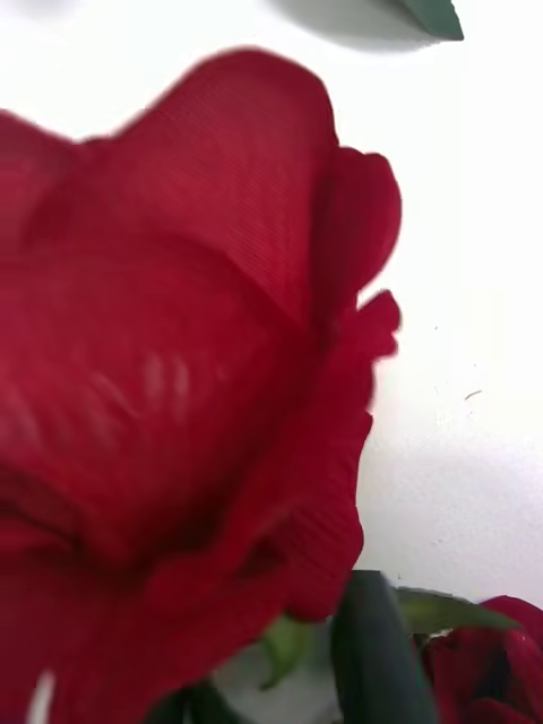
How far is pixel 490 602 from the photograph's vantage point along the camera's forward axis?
0.119 meters

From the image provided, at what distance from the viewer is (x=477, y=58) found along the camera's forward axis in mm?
121

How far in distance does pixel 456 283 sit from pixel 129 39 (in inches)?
3.99

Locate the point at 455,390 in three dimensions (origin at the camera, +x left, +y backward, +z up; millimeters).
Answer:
(-50, -119, -8)

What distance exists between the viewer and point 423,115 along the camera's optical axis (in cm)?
11.8

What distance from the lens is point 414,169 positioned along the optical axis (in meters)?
0.117

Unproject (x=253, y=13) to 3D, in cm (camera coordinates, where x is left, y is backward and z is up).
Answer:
(0.4, -10.9, 8.7)

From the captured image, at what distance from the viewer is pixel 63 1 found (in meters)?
0.101

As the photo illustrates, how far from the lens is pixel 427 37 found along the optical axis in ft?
0.386

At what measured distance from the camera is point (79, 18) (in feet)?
0.333

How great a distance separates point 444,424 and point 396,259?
4.6 cm

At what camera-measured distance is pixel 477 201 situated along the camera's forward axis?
12.1 centimetres

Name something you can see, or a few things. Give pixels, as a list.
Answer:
- bloom (169, 341)

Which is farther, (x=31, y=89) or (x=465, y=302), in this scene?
(x=465, y=302)

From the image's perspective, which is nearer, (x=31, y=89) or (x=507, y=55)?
(x=31, y=89)

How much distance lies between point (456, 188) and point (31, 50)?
0.358 feet

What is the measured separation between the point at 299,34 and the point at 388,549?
5.29 inches
